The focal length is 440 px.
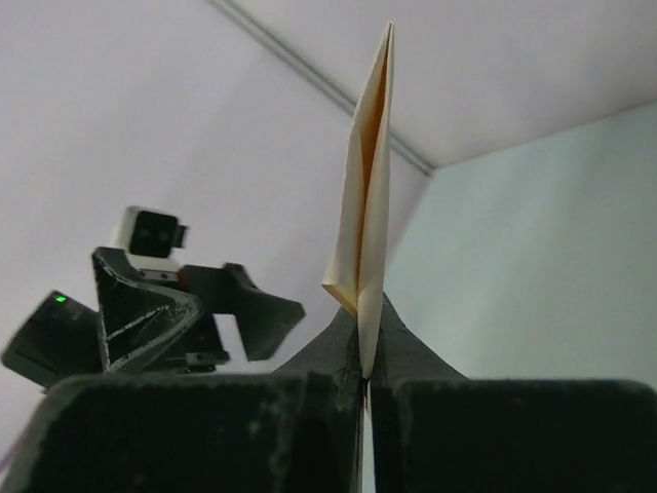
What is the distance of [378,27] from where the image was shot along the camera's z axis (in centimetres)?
72.7

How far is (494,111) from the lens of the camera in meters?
0.747

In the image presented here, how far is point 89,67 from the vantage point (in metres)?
0.778

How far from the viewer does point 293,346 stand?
892mm

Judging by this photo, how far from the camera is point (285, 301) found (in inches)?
14.28

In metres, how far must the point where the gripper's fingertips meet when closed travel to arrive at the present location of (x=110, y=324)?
0.242

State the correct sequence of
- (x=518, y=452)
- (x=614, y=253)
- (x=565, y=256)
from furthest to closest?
(x=565, y=256) > (x=614, y=253) > (x=518, y=452)

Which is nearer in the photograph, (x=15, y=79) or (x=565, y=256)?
(x=565, y=256)

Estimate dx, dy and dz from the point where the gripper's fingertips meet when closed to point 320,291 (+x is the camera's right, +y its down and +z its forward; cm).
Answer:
(-2.7, 7.4, 77.0)

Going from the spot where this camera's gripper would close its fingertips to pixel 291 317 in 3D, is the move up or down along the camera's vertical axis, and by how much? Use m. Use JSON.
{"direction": "down", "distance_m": 0.039}

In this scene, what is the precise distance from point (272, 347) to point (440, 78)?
0.587 metres

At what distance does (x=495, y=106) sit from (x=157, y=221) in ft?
1.932

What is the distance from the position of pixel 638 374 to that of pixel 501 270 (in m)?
0.253

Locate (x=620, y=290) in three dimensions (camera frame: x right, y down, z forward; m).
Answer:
(0.307, 0.046, 0.436)

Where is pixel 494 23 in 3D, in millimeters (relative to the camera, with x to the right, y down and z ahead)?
(232, -313, 599)

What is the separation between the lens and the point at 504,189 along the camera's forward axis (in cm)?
71.4

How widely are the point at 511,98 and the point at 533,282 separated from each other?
1.082 ft

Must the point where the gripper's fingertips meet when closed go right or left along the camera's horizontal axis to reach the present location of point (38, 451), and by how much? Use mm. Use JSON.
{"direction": "left", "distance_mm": 34}

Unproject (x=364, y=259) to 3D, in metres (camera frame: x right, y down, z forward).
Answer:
(0.009, 0.003, 0.107)

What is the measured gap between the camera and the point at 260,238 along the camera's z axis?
87.8 cm

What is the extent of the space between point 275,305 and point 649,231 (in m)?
0.399

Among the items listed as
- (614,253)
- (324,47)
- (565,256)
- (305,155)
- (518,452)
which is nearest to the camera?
(518,452)

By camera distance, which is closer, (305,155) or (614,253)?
(614,253)

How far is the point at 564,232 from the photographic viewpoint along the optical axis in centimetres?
54.8

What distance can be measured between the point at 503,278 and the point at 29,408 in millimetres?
757

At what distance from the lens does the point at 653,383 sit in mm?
364

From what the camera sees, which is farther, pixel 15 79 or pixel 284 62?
pixel 284 62
